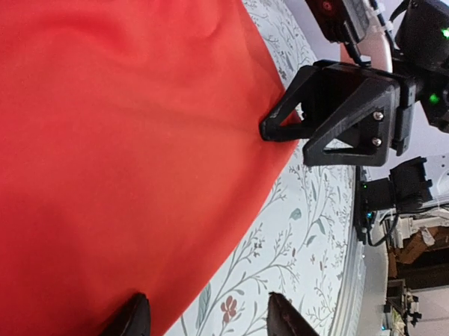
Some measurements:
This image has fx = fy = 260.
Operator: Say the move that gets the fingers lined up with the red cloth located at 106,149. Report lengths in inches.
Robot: The end effector points straight at the red cloth located at 106,149 after shifting 1.6 in left and 2.2 in up.
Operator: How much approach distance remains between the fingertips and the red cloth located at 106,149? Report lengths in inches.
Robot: In the pointing direction, the distance still to close between the jaws and the red cloth located at 106,149 is 1.0 in.
